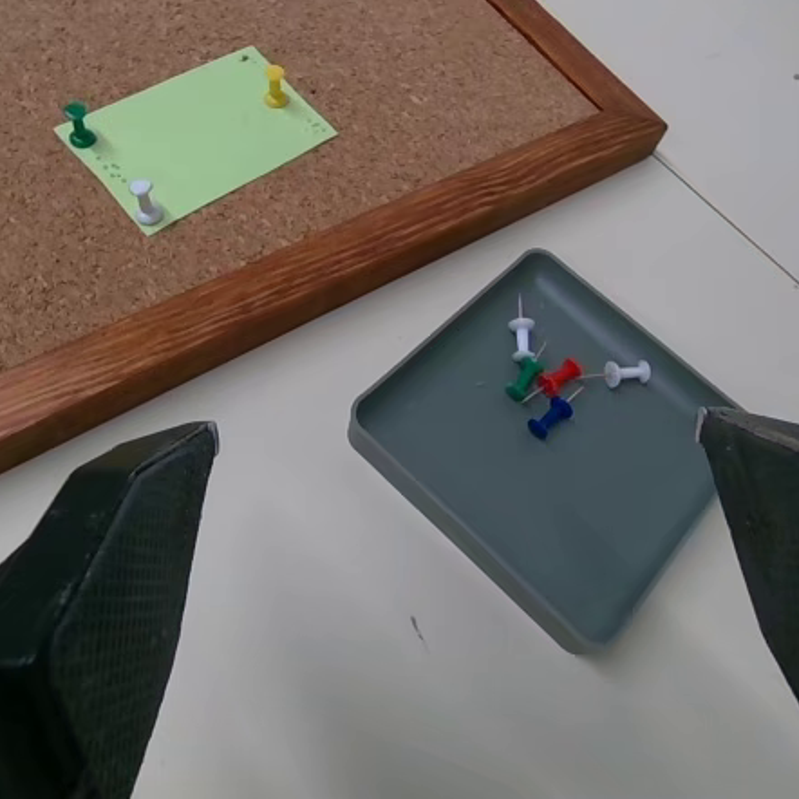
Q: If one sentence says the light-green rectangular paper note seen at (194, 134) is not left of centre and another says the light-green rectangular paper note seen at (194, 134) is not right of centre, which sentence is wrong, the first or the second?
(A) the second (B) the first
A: B
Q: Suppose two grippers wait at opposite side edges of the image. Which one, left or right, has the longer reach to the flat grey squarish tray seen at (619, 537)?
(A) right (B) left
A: B
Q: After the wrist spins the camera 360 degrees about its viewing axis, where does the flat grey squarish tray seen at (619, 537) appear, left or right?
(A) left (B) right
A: B
